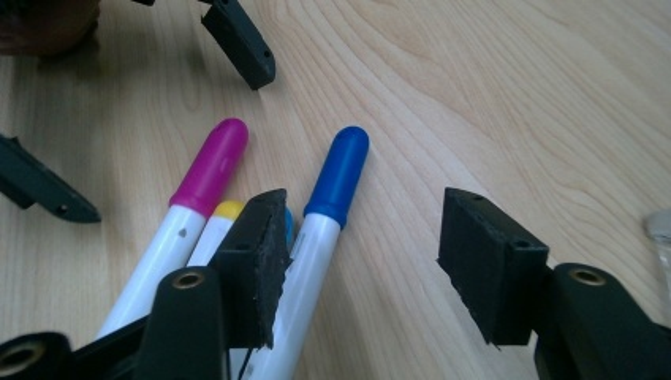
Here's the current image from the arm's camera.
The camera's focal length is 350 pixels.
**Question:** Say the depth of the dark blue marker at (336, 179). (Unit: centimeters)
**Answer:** 13.5 cm

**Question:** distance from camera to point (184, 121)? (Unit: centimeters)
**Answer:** 16.6 cm

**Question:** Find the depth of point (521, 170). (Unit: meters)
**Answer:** 0.159 m

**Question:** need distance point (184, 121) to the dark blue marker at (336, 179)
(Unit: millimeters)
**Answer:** 85 mm

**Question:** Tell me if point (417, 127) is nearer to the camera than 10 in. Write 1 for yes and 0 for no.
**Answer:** 1

